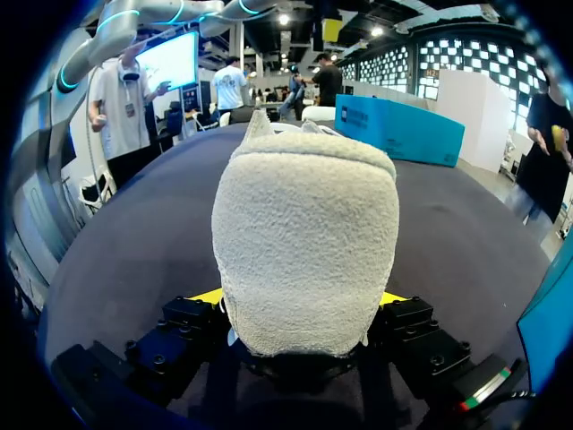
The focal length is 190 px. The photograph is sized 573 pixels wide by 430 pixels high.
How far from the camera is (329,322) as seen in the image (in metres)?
0.060

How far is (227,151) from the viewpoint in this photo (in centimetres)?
42.5

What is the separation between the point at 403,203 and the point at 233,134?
60.1cm

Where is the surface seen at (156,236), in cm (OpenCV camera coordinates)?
(-17.3, 2.0, 18.0)

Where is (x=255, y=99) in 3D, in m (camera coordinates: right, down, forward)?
(-0.874, -2.425, 3.167)

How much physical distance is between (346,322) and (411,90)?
7546 mm

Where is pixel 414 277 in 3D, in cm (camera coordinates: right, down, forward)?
(10.3, 5.1, 14.1)

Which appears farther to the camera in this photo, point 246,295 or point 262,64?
point 262,64

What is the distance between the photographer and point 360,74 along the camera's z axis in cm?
531.1

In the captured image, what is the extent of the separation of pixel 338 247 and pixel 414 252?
154 mm

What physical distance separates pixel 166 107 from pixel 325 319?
183.53 inches

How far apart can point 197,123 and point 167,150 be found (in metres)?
3.626

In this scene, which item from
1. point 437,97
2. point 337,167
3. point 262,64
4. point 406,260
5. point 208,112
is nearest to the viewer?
point 337,167

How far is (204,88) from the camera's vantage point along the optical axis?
11.275 ft

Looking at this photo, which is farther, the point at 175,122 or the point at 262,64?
the point at 262,64

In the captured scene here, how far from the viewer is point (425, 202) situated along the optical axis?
0.239 meters

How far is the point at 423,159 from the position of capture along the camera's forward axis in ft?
1.280

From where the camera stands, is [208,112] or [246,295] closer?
[246,295]

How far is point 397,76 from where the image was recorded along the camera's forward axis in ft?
14.988

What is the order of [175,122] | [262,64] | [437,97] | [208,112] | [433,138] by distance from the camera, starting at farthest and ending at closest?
[262,64]
[437,97]
[208,112]
[175,122]
[433,138]

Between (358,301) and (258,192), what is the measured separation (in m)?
0.050

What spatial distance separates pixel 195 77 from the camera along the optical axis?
1.258 meters

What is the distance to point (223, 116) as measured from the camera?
146.3 centimetres
